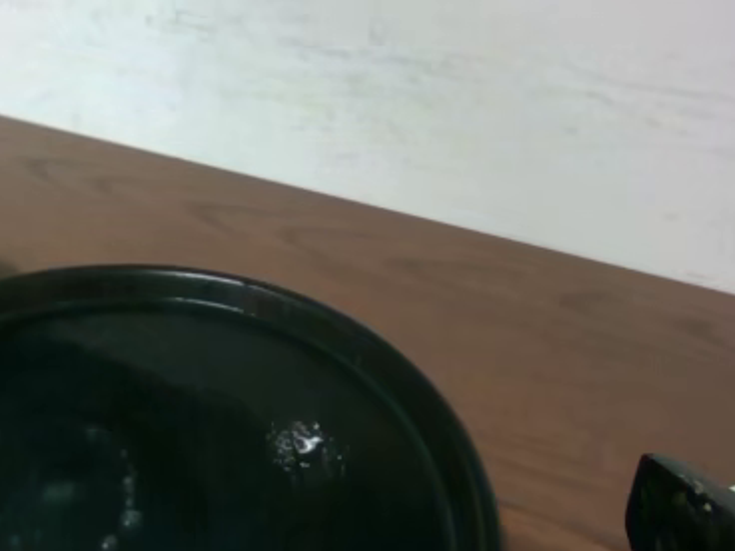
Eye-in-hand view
The depth of the spot at pixel (716,392) is forty-five centimetres.
The distance between the lens and the spot at pixel (588,30) is fifty-four centimetres.
From the look of it, the spot at pixel (540,180) is sixty centimetres from the camera.
The distance from the camera to the spot at pixel (688,214) is fifty-eight centimetres.
The actual distance between the spot at pixel (688,214) and the spot at pixel (312,116) is close to thirty-four centimetres.
